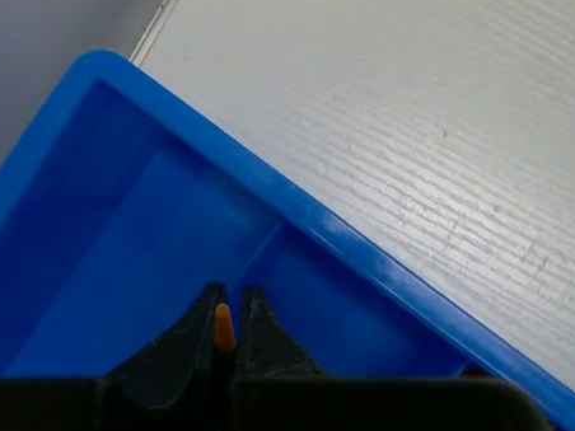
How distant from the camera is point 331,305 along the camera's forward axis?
0.784 ft

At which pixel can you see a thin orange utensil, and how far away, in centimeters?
(224, 323), 10.8 centimeters

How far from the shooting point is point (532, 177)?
9.29 inches

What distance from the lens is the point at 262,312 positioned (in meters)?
0.12

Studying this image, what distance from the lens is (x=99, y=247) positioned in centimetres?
25.4

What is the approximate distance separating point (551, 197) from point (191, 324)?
19.3 centimetres

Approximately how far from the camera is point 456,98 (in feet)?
0.79

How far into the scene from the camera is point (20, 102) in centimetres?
24.5

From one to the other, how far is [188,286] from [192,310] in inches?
5.31

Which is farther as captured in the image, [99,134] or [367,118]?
[367,118]

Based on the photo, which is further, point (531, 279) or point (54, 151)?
point (531, 279)

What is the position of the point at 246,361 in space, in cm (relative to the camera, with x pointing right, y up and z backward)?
(-0.7, -2.6, -8.6)

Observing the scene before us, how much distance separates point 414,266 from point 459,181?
0.04 m

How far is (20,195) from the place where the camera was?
17.7 centimetres

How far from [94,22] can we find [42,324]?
162 mm

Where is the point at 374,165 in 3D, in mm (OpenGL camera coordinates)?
(41, 24, -245)

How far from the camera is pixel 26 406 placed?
0.03 m

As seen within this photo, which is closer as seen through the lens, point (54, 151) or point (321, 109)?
point (54, 151)
